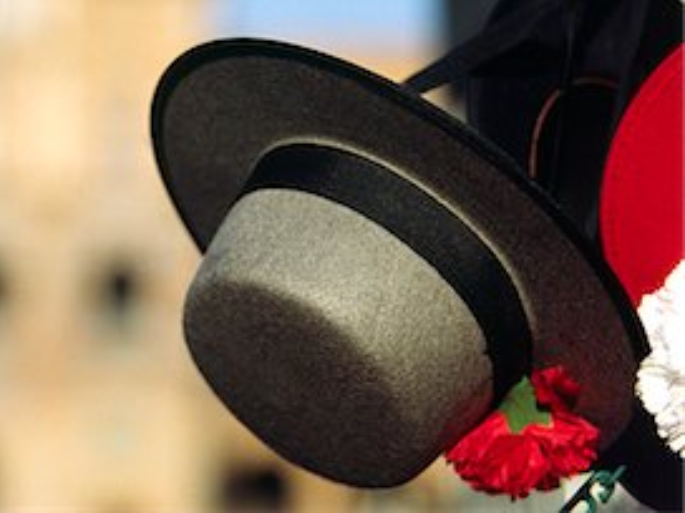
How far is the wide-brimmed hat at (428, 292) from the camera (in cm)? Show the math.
Endpoints: (184, 338), (644, 338)
Real size ≈ 24.0 cm
Apparent size = 644 - 184 = 460 px
Focal length ≈ 3330 px
Depth = focal length × real size / apparent size = 3330 × 24.0 / 460 = 173.7 cm
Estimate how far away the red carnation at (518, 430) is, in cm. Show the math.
Endpoints: (470, 487), (576, 384)
Real size ≈ 7.7 cm
Apparent size = √((576 - 470)² + (487 - 384)²) = 148 px
Depth = focal length × real size / apparent size = 3330 × 7.7 / 148 = 173.2 cm
